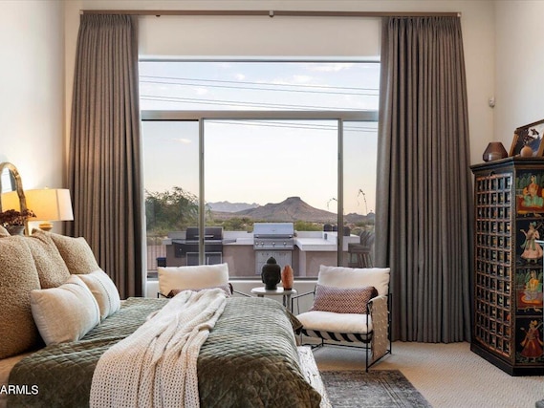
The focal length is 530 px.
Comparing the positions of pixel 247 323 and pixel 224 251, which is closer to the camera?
pixel 247 323

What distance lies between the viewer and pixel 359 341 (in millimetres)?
4359

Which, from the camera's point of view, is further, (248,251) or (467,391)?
(248,251)

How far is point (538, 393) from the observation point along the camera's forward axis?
383 centimetres

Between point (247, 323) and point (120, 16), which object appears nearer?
point (247, 323)

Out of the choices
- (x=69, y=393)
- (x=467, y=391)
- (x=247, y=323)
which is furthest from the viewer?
(x=467, y=391)

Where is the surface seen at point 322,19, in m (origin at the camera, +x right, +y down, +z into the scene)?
(0.52, -1.89, 5.43)

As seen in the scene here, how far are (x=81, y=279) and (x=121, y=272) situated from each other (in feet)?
6.70

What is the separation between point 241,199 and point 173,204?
712mm

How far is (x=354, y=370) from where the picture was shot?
14.3 feet

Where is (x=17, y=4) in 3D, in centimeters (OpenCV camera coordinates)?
(-207, -162, 433)

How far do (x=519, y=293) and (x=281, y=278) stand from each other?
2.03 m

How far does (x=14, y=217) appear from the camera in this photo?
381 centimetres

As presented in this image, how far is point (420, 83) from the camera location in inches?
209

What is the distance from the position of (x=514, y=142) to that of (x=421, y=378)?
230 centimetres

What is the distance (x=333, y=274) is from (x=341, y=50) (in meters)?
2.29

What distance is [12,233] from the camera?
3.71 m

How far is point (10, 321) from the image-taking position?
252 cm

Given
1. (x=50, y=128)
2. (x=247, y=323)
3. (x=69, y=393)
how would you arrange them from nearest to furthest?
1. (x=69, y=393)
2. (x=247, y=323)
3. (x=50, y=128)

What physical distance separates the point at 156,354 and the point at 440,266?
3.62 meters

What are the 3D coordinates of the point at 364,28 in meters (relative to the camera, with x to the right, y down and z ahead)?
(0.95, -1.80, 5.44)

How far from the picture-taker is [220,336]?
105 inches

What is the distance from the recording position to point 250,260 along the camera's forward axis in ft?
18.4
